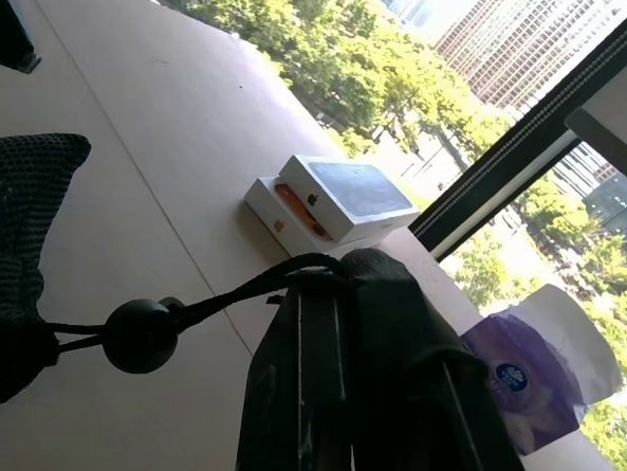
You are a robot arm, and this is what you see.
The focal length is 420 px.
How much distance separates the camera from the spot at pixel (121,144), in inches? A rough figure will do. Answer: 13
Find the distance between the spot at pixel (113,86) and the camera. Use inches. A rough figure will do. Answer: 15
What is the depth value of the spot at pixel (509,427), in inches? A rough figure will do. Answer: 15
